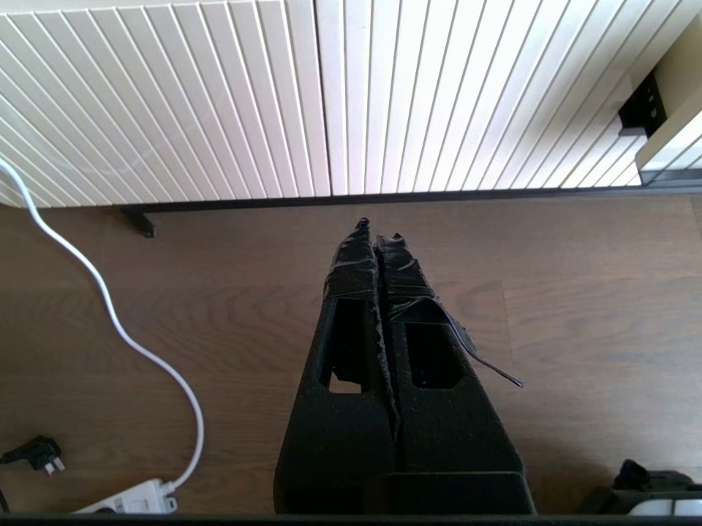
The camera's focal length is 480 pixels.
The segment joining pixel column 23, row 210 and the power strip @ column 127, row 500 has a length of 51.4 cm.
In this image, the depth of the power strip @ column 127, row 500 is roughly 58.7 cm.
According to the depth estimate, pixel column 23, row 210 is 77.4 cm from the camera.
